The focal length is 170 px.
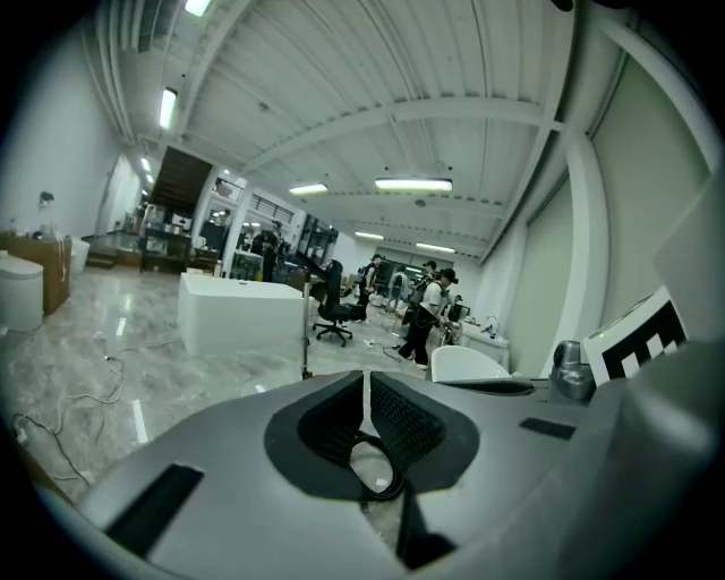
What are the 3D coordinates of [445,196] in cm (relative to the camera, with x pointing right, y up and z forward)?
(149.2, 166.4, 276.7)

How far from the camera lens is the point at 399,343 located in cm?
314.8

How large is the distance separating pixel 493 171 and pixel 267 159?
375.3 centimetres

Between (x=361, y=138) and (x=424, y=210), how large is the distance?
2.186 meters

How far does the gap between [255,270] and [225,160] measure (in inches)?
110.76

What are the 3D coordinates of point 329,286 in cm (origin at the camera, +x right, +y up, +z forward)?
(-50.2, 1.1, 238.8)

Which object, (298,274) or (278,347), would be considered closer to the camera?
(278,347)

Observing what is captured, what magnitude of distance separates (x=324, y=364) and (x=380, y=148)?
9.699 ft

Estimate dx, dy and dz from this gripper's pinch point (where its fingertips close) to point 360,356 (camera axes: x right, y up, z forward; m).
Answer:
(-0.059, -0.890, 2.109)

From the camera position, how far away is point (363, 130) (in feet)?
5.885

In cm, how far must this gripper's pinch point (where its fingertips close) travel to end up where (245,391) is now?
143.9

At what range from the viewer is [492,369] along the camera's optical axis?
118.2cm

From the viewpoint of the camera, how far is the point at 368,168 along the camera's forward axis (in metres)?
2.666

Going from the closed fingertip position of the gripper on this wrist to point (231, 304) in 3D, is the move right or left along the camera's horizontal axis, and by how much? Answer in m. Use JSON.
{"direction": "left", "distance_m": 1.172}

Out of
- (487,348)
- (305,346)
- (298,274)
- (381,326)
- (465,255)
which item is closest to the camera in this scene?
(305,346)

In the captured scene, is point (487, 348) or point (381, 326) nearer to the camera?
point (487, 348)

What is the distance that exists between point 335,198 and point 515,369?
16.002 ft

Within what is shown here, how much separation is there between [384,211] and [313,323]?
3.378m

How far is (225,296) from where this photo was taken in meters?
1.222

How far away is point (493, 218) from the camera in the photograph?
2.811 metres

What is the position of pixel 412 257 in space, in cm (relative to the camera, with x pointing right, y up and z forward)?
(145.6, 87.9, 501.4)

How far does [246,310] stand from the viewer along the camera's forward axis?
1421mm

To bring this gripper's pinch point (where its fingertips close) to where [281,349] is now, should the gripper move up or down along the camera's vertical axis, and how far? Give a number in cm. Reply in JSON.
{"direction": "down", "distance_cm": 65.4}

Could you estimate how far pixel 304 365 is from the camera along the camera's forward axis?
0.987 m

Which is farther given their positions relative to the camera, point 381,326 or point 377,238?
point 377,238

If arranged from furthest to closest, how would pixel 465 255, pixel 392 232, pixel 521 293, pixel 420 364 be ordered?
pixel 392 232 > pixel 465 255 > pixel 420 364 > pixel 521 293

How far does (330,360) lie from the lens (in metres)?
1.876
